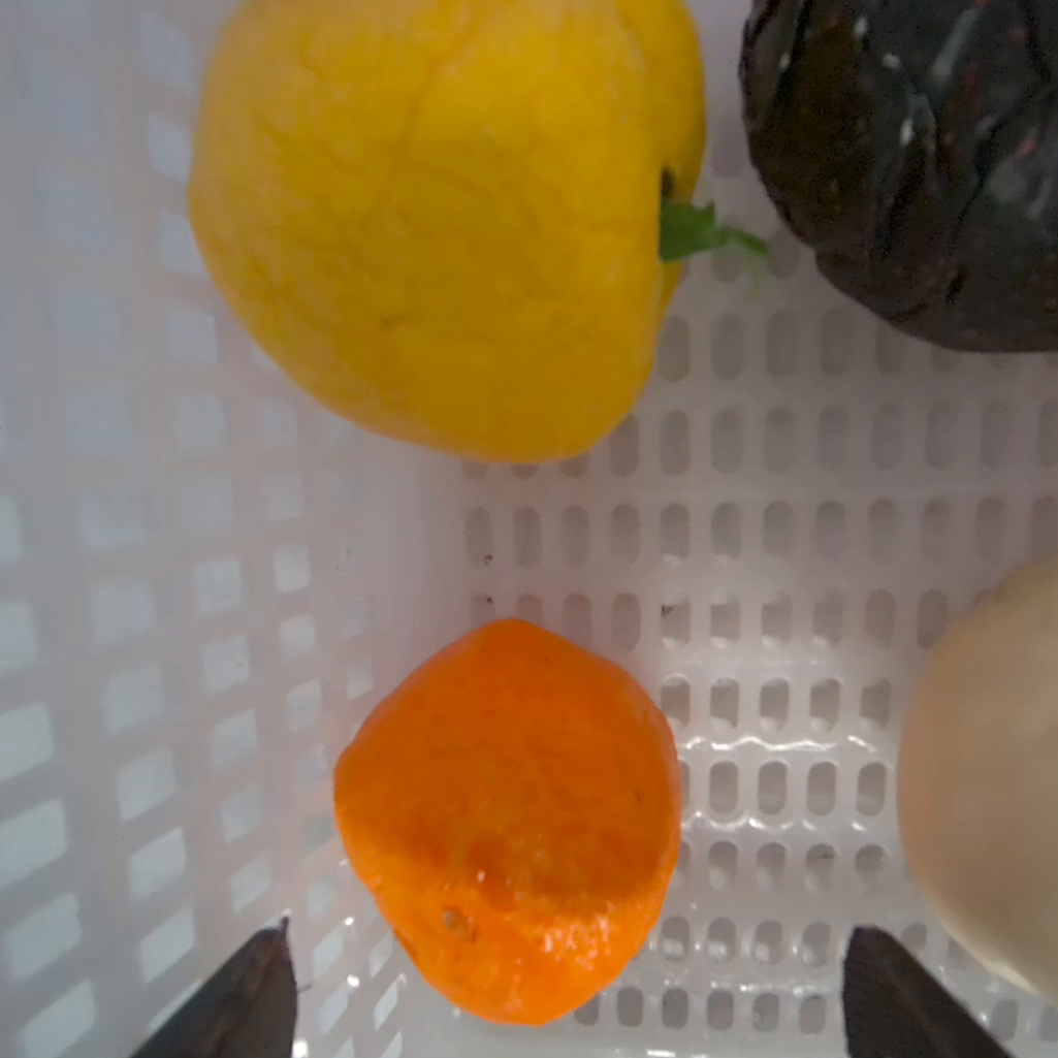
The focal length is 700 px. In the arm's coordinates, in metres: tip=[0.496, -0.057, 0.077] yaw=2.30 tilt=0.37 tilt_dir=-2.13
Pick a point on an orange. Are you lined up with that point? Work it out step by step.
Orange: pixel (508, 813)
Where the gripper would land: (577, 942)
Gap right in the picture ≈ -0.010 m
Gap up in the picture ≈ 0.019 m
Picture right, in the arm's axes = (cos(yaw), sin(yaw)) = (cos(2.30), sin(2.30)) = (-0.666, 0.746)
Picture up, in the arm's axes = (-sin(yaw), cos(yaw)) = (-0.746, -0.666)
Move = gap right × picture right + gap up × picture up = -0.010 × (-0.666, 0.746) + 0.019 × (-0.746, -0.666) = (-0.008, -0.020) m
Target = tip + move = (0.496, -0.057) + (-0.008, -0.020) = (0.488, -0.077) m
Distance to move = √((-0.008)² + (-0.020)²) = 0.022 m
Lined up (within 0.02 m)? 0.022 ≥ 0.02, so no
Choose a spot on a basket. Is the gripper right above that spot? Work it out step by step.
Basket: pixel (773, 566)
Where the gripper would land: (577, 942)
Gap right in the picture ≈ 0.033 m
Gap up in the picture ≈ 0.048 m
Picture right, in the arm's axes = (cos(yaw), sin(yaw)) = (cos(2.30), sin(2.30)) = (-0.666, 0.746)
Picture up, in the arm's axes = (-sin(yaw), cos(yaw)) = (-0.746, -0.666)
Move = gap right × picture right + gap up × picture up = 0.033 × (-0.666, 0.746) + 0.048 × (-0.746, -0.666) = (-0.058, -0.007) m
Target = tip + move = (0.496, -0.057) + (-0.058, -0.007) = (0.438, -0.064) m
Distance to move = √((-0.058)² + (-0.007)²) = 0.058 m
Lined up (within 0.02 m)? 0.058 ≥ 0.02, so no
